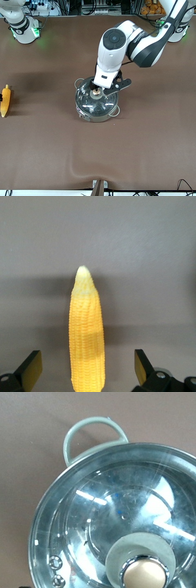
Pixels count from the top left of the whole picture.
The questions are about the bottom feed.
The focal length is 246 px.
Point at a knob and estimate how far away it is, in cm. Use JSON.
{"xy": [144, 577], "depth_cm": 21.4}
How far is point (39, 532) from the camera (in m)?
0.26
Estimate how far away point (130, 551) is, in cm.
22.4
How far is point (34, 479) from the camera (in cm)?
38.1
